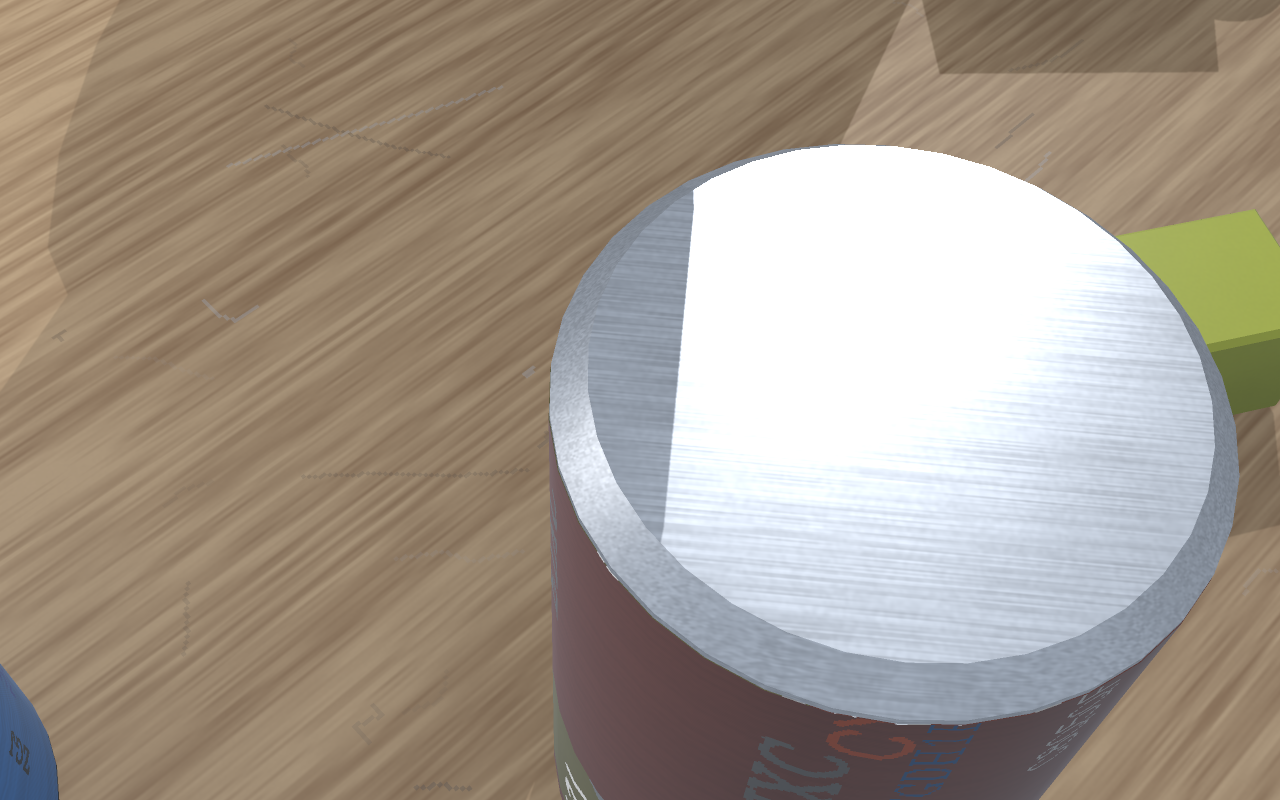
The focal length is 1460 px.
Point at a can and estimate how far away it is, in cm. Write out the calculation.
Position in the image: (868, 485)
Edges: (549, 472), (1238, 472)
Size in pixels = 1238 − 549 = 689 px
Physical size ≈ 7.2 cm
Distance = focal length × physical size ÷ size in pixels = 1460 × 7.2 ÷ 689 = 15.3 cm
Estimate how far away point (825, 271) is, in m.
0.161
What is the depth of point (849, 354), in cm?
15.5
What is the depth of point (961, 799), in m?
0.158
